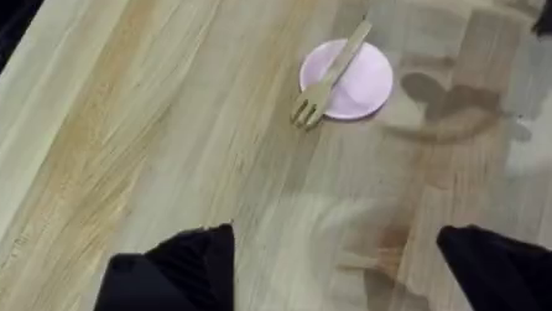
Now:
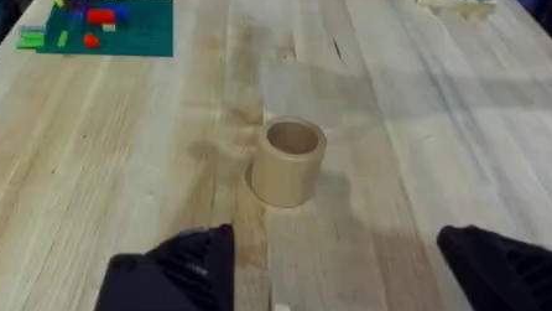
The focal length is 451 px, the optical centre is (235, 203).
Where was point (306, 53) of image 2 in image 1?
out of view
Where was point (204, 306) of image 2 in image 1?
on the gripper
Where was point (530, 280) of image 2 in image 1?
on the gripper
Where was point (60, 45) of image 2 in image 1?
out of view
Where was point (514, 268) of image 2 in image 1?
on the gripper
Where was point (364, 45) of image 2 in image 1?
out of view
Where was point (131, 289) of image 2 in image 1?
on the gripper
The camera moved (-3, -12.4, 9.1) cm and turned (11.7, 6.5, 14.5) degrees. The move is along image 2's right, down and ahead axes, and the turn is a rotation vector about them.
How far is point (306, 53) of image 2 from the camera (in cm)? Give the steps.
In image 1: out of view, so can't triangulate
Estimated depth ≈ 51.2 cm
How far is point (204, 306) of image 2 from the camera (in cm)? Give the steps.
In image 1: it moves with the camera, so can't triangulate
Estimated depth ≈ 12.8 cm
